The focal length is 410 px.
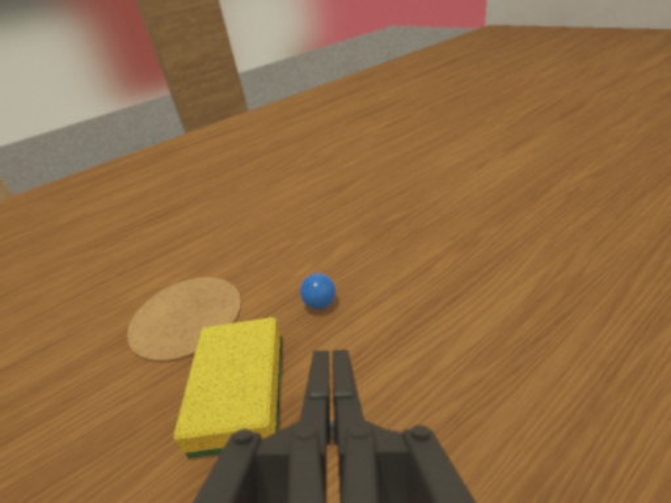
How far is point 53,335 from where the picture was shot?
14.76 inches

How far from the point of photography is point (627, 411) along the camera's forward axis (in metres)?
0.25

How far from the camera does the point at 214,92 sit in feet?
8.34

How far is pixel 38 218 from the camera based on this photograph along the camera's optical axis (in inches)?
22.88

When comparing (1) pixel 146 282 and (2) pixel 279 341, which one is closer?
(2) pixel 279 341

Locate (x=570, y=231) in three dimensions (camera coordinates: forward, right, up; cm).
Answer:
(39.2, 22.7, 2.0)

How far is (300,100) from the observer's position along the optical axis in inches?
34.13

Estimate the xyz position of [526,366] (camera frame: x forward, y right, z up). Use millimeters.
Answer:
(282, 132, -80)

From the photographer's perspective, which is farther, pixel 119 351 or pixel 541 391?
pixel 119 351

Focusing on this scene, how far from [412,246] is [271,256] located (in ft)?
0.48

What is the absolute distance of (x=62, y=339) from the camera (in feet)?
1.21

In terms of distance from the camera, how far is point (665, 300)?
12.20 inches

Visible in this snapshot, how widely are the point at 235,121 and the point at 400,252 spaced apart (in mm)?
556

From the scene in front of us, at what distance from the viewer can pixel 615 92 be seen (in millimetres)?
657

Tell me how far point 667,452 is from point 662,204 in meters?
0.28

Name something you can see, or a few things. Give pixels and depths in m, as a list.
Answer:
- ball [317, 291]: 0.335 m
- sponge [231, 385]: 0.271 m
- coaster [181, 318]: 0.363 m

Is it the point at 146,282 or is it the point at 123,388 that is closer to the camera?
the point at 123,388

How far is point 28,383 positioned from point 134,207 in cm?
28.9
